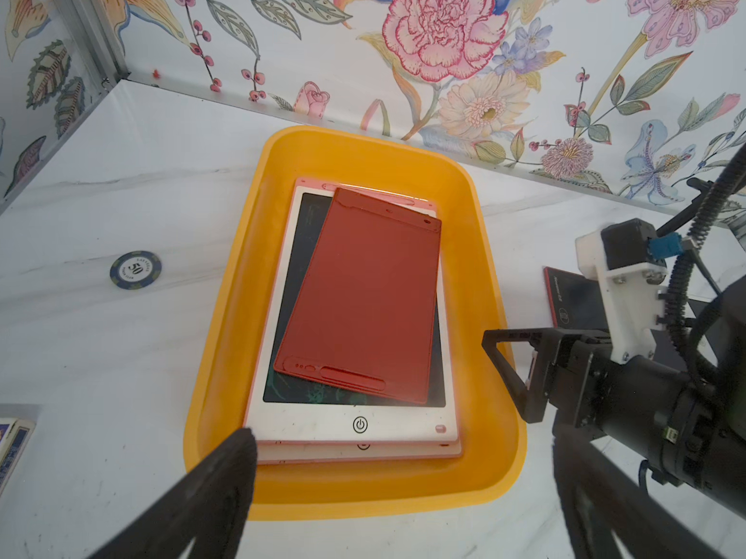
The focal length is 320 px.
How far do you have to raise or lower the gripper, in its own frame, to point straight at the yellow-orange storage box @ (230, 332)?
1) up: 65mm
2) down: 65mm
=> 2
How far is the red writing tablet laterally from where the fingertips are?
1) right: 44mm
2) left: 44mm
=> 2
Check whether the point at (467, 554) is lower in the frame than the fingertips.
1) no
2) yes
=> 2
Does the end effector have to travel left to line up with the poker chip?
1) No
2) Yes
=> 2
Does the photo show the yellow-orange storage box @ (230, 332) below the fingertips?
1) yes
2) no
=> 2
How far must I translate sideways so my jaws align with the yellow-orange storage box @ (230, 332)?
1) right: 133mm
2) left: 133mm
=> 2
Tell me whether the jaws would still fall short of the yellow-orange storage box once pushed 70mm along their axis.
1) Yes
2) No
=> 1
